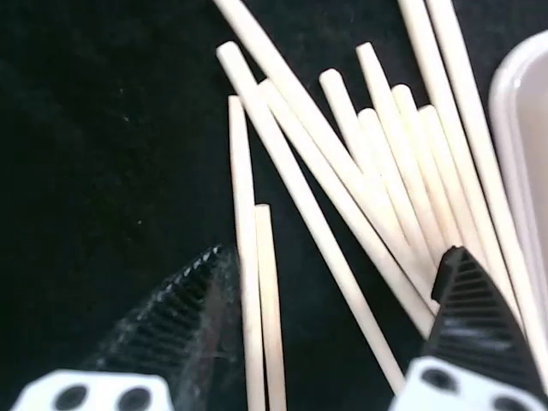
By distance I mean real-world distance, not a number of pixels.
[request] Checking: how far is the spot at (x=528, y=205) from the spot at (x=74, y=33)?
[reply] approx. 15.2 centimetres
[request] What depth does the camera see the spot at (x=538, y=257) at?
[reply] approx. 13.7 centimetres
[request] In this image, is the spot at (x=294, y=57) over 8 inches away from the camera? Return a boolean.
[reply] false
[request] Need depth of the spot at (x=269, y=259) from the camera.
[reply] approx. 12.7 centimetres
